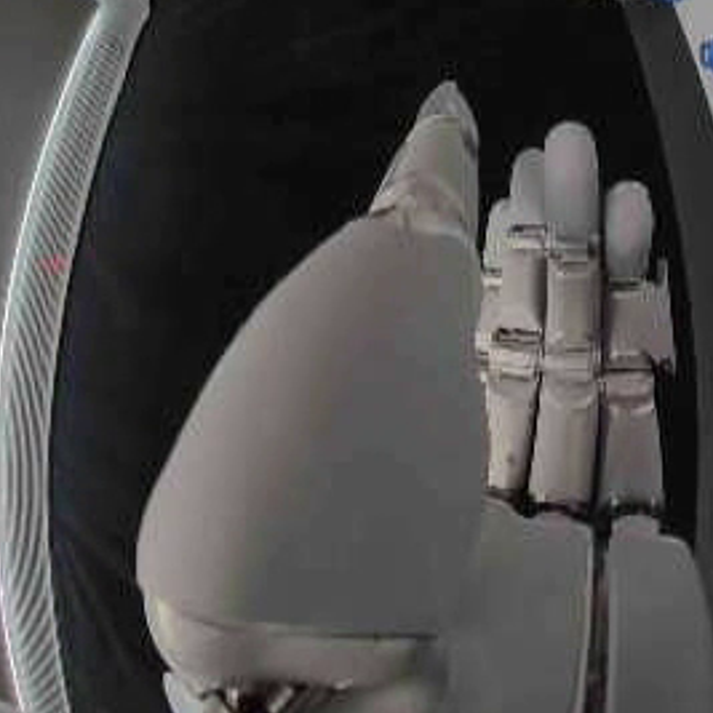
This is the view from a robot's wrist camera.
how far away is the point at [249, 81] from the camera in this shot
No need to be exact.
Depth: 0.90 meters.
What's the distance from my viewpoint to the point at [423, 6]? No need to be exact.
0.67 meters.
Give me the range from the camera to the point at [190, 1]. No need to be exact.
Maybe 1.14 meters.
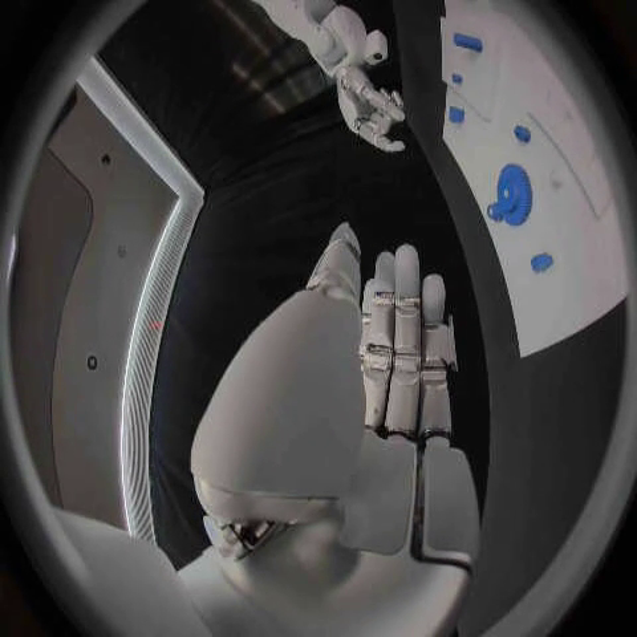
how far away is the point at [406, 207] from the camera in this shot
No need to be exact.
Depth: 0.64 meters.
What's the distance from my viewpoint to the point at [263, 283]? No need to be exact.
0.83 meters.
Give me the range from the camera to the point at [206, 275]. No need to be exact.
Maybe 1.07 meters.
